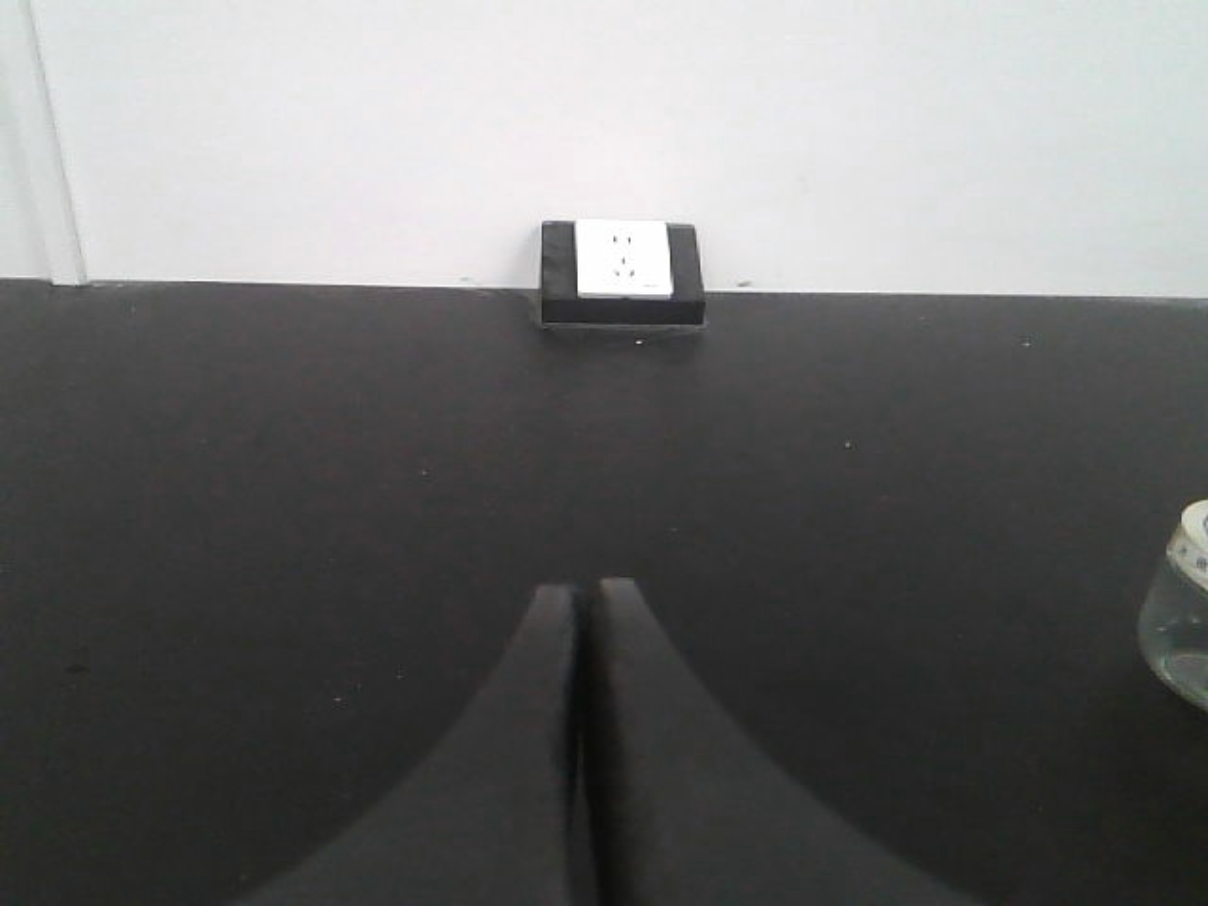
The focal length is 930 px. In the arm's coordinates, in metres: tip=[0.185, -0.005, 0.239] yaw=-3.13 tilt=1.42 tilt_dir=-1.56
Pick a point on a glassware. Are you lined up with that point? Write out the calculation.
Glassware: at (1182, 623)
Going straight down, the gripper lands: below the picture
Gap right in the picture: about 0.286 m
Gap up in the picture: about 0.229 m
Picture right, in the arm's axes = (cos(yaw), sin(yaw)) = (cos(-3.13), sin(-3.13)) = (-1.000, -0.012)
Picture up, in the arm's axes = (-sin(yaw), cos(yaw)) = (0.012, -1.000)
Move = gap right * picture right + gap up * picture up = 0.286 * (-1.000, -0.012) + 0.229 * (0.012, -1.000) = (-0.283, -0.232) m
New position = tip + move = (0.185, -0.005) + (-0.283, -0.232) = (-0.098, -0.237) m
Distance to move = sqrt((-0.283)^2 + (-0.232)^2) = 0.366 m
Lined up (within 0.02 m)? 0.366 >= 0.02, so no
